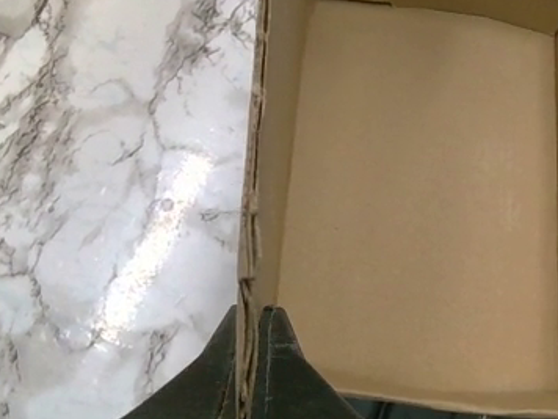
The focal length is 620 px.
**Question:** Camera-to-spot at (x=127, y=347) range?
A) 64 centimetres
B) 194 centimetres
C) 111 centimetres
D) 37 centimetres
**Answer:** D)

**Question:** Camera-to-spot at (x=113, y=142) range?
A) 60 centimetres
B) 42 centimetres
**Answer:** B)

**Question:** Camera-to-spot at (x=455, y=153) range?
A) 17 centimetres
B) 9 centimetres
C) 29 centimetres
**Answer:** C)

**Question:** Camera-to-spot at (x=223, y=265) range?
A) 4 centimetres
B) 19 centimetres
C) 9 centimetres
D) 40 centimetres
**Answer:** D)

**Question:** Camera-to-spot at (x=174, y=207) range?
A) 41 centimetres
B) 65 centimetres
**Answer:** A)

**Question:** Camera-to-spot at (x=47, y=118) range?
A) 124 centimetres
B) 42 centimetres
C) 72 centimetres
**Answer:** B)

**Question:** Need depth of the spot at (x=491, y=209) from the camera.
A) 46 centimetres
B) 28 centimetres
**Answer:** B)

